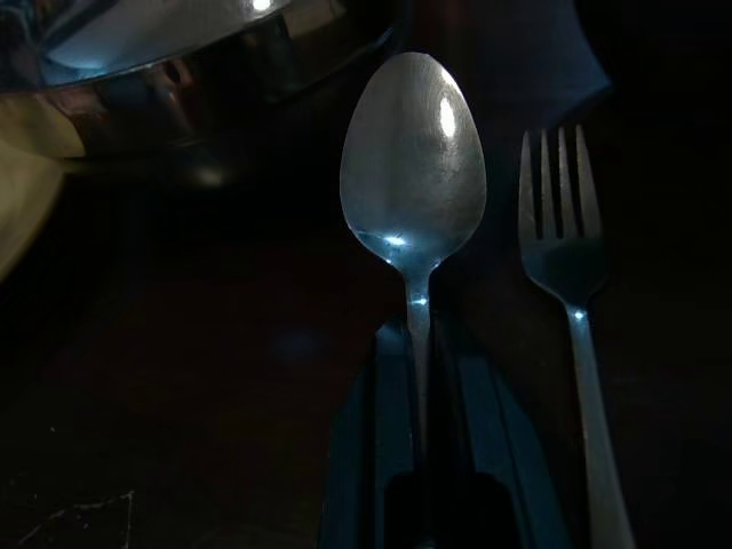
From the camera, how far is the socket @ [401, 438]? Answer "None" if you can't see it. None
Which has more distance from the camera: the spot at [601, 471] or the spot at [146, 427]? The spot at [146, 427]
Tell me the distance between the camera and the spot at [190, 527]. Around 10.1cm
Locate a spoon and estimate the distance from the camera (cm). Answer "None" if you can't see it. [414, 172], 11.6cm
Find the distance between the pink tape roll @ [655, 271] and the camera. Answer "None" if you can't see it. None
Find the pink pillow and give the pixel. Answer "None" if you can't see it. None
